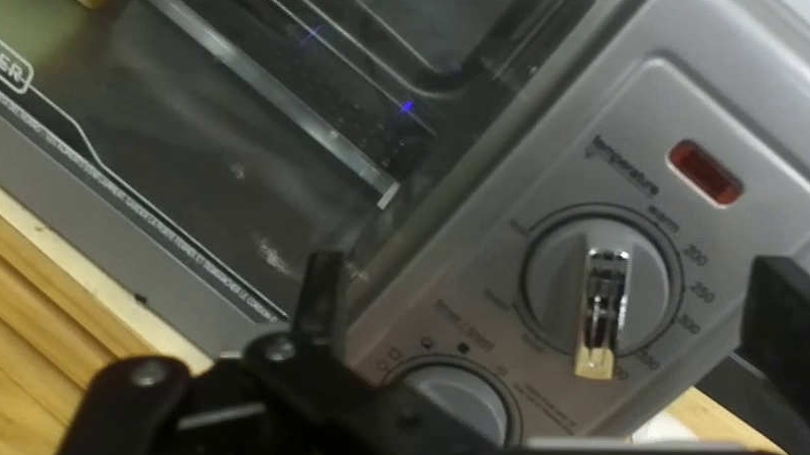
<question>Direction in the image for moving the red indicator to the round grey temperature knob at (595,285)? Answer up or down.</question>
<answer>Down.</answer>
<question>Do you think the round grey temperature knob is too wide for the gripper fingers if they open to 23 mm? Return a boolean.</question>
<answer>True</answer>
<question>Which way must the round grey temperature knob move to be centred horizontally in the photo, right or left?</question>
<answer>Left.</answer>
